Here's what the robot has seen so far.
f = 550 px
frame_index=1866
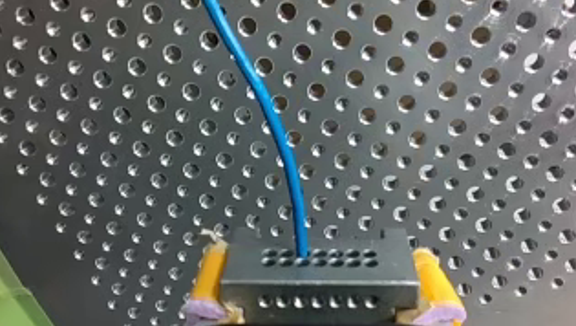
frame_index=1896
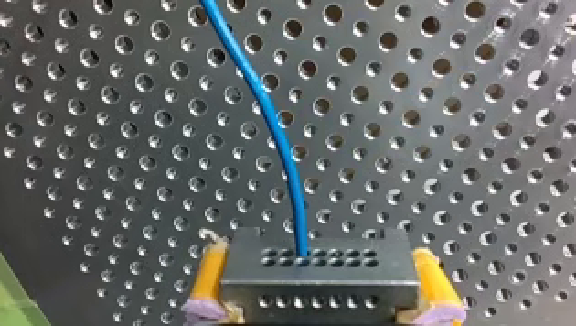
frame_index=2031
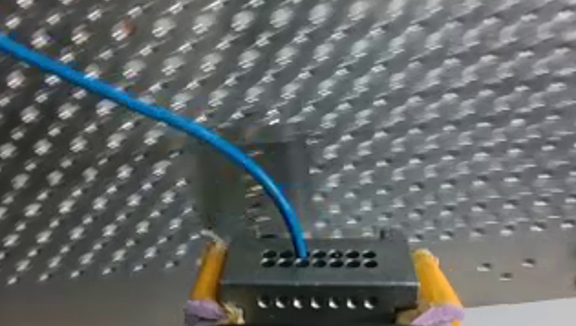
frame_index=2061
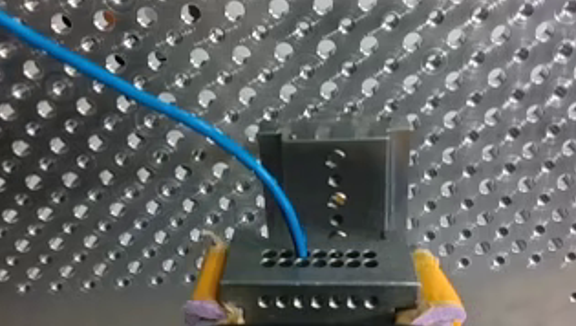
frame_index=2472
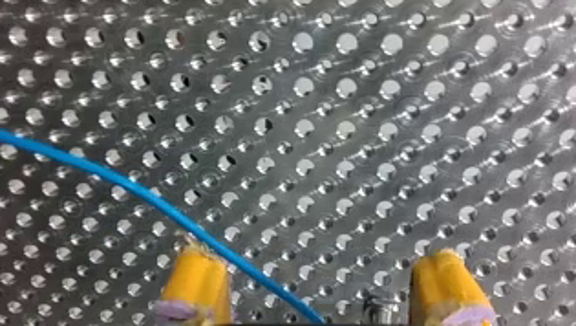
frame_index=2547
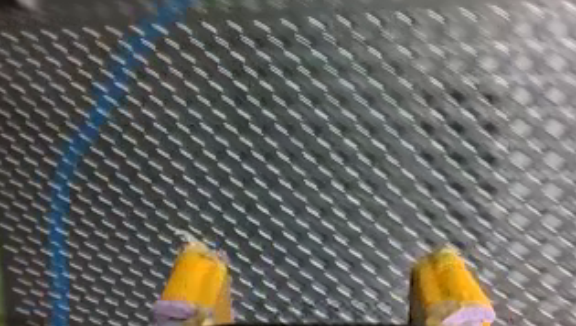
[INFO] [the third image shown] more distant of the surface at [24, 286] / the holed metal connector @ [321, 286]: the surface at [24, 286]
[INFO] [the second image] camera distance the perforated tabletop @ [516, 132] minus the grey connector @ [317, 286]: 15.4 centimetres
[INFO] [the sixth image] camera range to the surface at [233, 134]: 41.4 centimetres
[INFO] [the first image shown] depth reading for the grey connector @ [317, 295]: 11.3 centimetres
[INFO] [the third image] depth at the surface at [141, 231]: 34.2 centimetres
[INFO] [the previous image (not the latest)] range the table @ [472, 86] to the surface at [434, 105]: 1.8 centimetres
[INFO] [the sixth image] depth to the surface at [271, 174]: 41.1 centimetres
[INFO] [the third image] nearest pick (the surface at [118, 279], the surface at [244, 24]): the surface at [244, 24]
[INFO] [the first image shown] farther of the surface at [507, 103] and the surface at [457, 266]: the surface at [457, 266]
